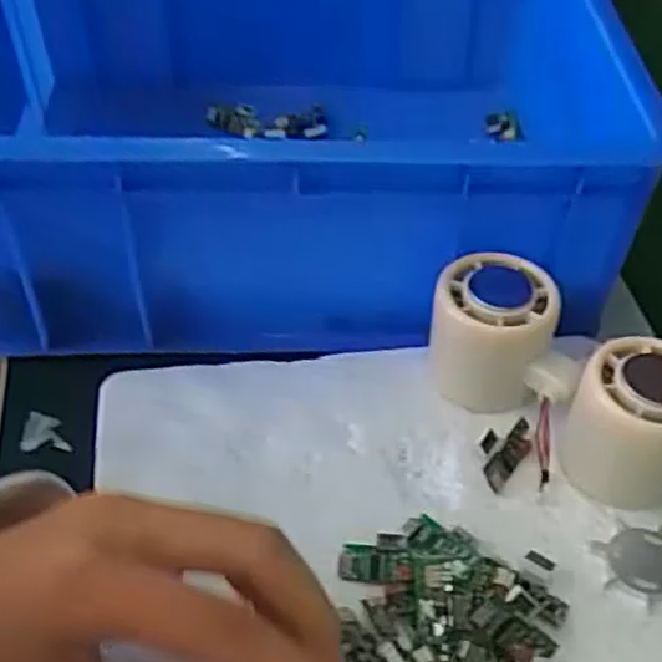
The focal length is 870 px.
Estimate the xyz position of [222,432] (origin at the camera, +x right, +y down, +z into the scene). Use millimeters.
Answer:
(-50, 47, 400)

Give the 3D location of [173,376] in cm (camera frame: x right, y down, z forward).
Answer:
(-7.6, 2.3, 42.5)

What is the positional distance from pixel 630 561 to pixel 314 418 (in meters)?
0.154

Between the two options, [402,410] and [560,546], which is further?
[402,410]

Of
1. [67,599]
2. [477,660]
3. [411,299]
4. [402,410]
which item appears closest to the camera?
[67,599]

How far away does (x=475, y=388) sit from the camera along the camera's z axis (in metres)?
0.407

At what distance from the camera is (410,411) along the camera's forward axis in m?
0.401

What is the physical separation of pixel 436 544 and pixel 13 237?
8.88 inches

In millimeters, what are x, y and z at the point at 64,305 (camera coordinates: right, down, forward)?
(-126, -11, 421)

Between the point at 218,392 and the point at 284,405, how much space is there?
3.4 cm

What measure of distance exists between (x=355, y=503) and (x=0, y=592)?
0.178 m

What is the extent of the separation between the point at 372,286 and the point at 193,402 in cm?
13.4

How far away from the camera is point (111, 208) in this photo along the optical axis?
38.0 cm

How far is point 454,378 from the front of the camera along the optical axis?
0.406m

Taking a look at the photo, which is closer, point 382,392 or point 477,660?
point 477,660

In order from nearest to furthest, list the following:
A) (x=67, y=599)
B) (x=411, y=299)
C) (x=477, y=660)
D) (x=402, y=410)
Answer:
1. (x=67, y=599)
2. (x=477, y=660)
3. (x=402, y=410)
4. (x=411, y=299)

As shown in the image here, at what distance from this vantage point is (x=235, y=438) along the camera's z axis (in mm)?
400

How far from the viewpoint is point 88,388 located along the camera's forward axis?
1.441 feet

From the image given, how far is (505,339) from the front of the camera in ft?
1.250

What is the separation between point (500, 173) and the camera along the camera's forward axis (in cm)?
37.2

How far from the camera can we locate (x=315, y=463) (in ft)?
1.291

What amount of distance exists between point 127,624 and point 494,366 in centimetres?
21.4

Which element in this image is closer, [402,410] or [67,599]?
[67,599]
